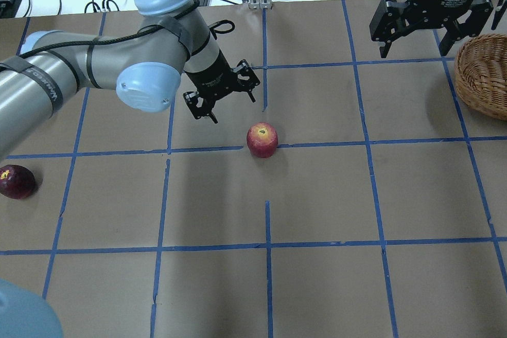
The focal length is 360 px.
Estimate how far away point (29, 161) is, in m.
0.90
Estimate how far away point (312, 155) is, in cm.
86.6
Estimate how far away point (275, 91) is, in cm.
94.7
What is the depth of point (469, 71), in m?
0.92
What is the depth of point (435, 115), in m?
0.90
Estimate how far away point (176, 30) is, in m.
0.50
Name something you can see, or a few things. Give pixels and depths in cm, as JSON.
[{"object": "red yellow apple", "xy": [262, 137], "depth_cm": 83.1}, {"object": "dark red apple", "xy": [16, 182], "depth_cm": 80.8}]
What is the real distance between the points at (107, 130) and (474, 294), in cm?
91.9
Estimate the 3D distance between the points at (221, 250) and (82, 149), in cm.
44.0
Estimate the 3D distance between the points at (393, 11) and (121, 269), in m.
0.72
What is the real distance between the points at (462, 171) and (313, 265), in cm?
41.1
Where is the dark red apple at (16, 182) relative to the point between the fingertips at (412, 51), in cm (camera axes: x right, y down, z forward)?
-78.5, 22.7, 24.2
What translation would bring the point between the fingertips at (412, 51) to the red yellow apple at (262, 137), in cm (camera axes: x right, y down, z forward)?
-23.3, 12.5, 26.4
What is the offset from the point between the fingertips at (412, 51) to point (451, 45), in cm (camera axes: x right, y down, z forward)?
4.5, 0.0, -3.2
